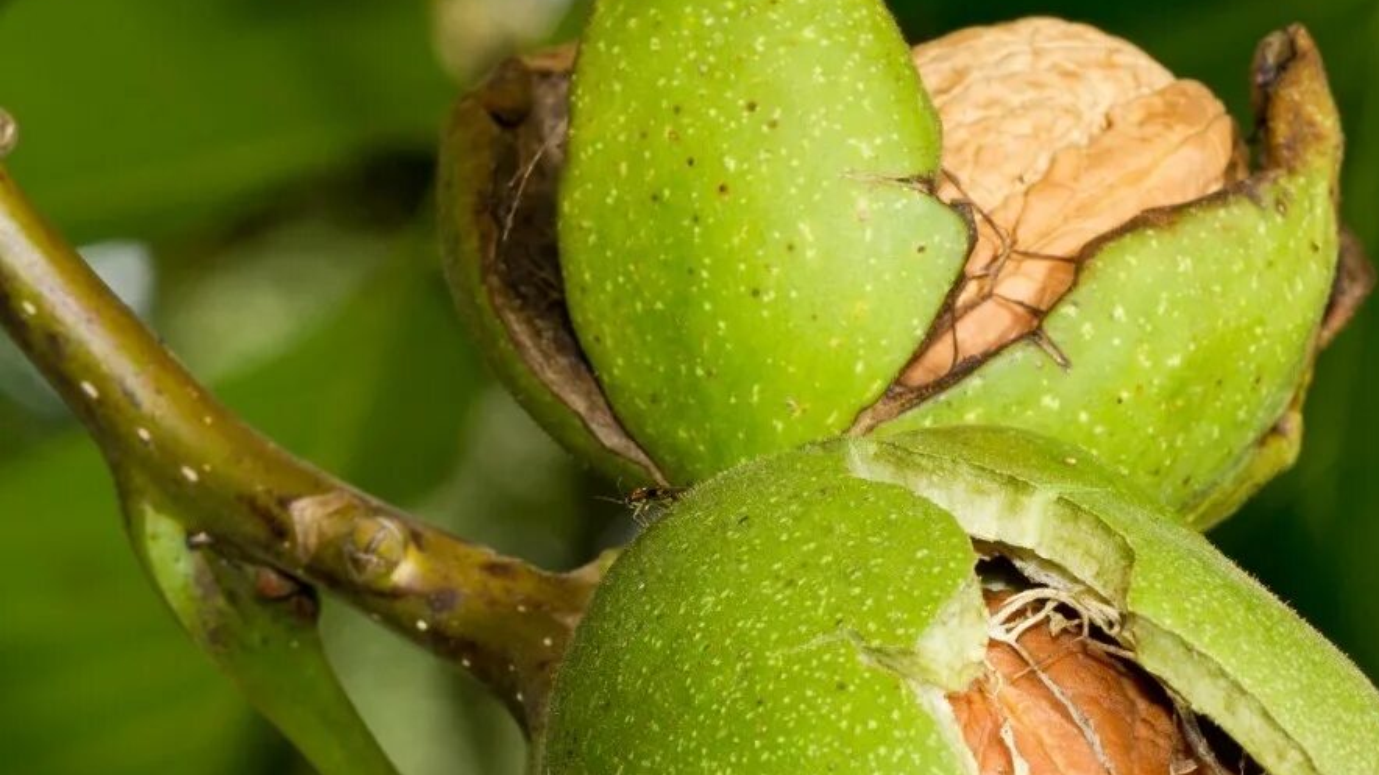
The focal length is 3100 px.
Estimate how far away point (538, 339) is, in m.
0.223
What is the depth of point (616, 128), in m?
0.208
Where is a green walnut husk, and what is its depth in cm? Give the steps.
Location: (835, 244)
Edge pixels: (448, 150), (1328, 331)
Size in pixels = sqrt((1328 - 448)**2 + (331 - 150)**2) = 898 px
True size ~ 6.0 cm
Distance from the camera = focal length * true size / size in pixels = 3100 * 6.0 / 898 = 20.7 cm
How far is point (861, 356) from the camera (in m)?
0.206
